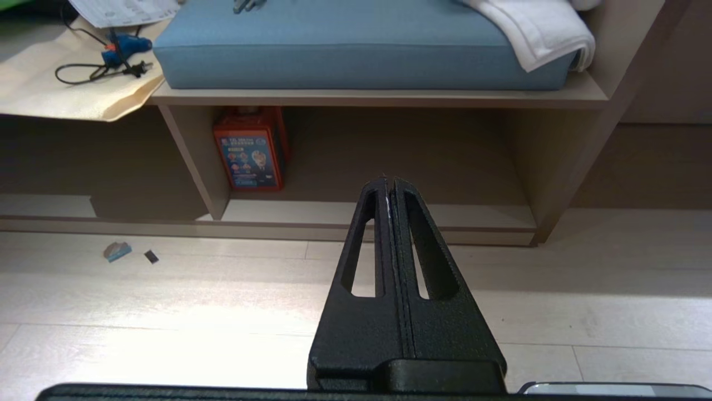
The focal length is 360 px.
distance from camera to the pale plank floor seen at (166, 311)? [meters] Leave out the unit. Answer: 0.823
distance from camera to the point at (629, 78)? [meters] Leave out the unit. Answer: 0.584
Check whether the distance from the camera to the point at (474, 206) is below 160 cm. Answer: Yep.
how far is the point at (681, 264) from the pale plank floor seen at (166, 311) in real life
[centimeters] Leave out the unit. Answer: 123.5
